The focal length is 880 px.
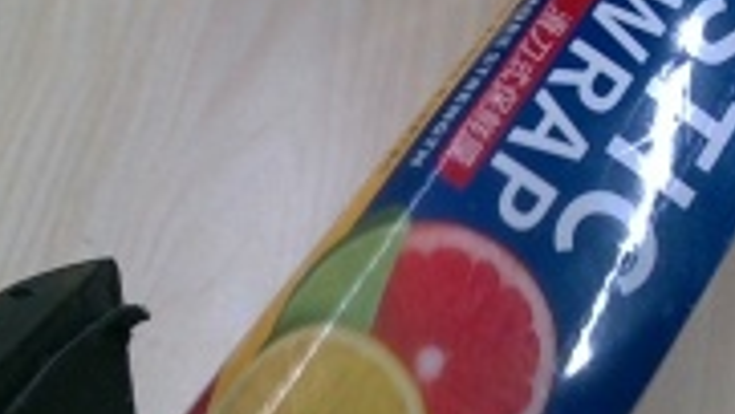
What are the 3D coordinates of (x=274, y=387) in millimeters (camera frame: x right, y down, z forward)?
(-11, 22, 109)

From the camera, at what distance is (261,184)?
25.2 centimetres

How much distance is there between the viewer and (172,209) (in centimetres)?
25.1

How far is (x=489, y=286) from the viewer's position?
0.371 ft

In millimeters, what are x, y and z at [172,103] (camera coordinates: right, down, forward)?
(-56, -30, 261)

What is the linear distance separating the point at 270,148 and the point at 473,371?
6.12 inches

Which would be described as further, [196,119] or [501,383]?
[196,119]

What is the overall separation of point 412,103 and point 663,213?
5.75 inches

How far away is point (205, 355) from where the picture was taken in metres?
0.24

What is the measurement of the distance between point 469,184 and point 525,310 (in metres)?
0.02

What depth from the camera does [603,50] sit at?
4.76 inches

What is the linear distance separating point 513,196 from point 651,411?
5.41 inches

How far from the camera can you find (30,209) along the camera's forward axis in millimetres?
253

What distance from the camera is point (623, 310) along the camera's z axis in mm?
114

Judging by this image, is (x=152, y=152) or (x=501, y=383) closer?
(x=501, y=383)

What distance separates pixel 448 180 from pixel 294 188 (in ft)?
0.46

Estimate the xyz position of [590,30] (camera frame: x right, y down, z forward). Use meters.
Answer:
(0.031, -0.024, 0.121)

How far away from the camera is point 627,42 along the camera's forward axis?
0.399 feet

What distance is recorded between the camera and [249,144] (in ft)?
0.84

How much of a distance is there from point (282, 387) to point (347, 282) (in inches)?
0.61
